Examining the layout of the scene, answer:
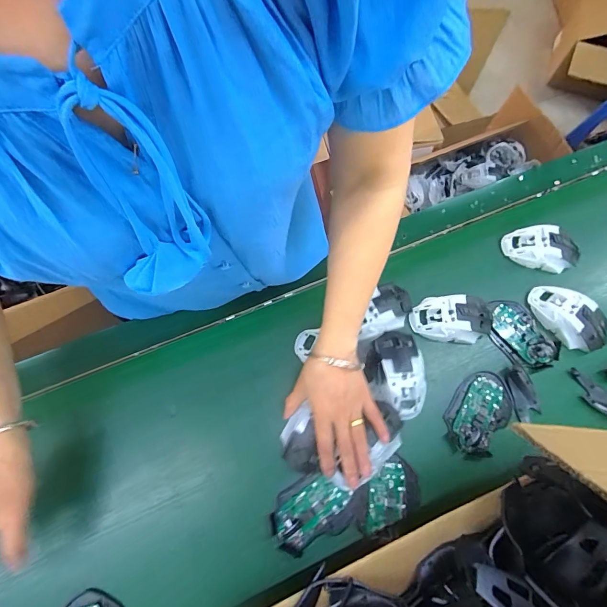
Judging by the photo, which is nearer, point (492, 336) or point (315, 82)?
point (315, 82)

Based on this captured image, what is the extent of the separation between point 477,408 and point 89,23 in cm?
53.7

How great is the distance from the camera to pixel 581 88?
1492 millimetres

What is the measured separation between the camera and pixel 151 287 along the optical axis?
0.255 metres

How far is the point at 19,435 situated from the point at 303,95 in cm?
43.1

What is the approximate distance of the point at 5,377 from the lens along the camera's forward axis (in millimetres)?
373

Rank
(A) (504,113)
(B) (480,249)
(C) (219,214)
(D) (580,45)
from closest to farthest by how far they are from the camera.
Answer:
(C) (219,214) → (B) (480,249) → (A) (504,113) → (D) (580,45)

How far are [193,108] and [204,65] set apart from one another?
0.021 m

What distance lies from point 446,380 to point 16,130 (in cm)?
51.7

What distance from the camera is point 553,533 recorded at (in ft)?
0.999

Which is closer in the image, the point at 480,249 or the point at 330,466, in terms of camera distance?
the point at 330,466

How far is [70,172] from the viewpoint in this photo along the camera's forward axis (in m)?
0.185

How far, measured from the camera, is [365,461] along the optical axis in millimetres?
431

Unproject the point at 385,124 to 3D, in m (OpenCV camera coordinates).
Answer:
(0.060, -0.132, 0.269)

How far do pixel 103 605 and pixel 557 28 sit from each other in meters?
2.631

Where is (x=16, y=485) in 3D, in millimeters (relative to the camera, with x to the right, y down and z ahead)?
(-287, 182, 365)

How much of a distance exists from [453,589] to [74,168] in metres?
0.420

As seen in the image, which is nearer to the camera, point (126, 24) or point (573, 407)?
point (126, 24)

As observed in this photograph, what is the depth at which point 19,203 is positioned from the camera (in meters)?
0.184

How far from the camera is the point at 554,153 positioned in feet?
2.962

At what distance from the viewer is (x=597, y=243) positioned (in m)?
0.612

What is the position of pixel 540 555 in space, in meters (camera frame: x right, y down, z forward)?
(0.200, 0.213, 0.308)

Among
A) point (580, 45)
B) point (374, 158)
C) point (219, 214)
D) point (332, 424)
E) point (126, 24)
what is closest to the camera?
point (126, 24)
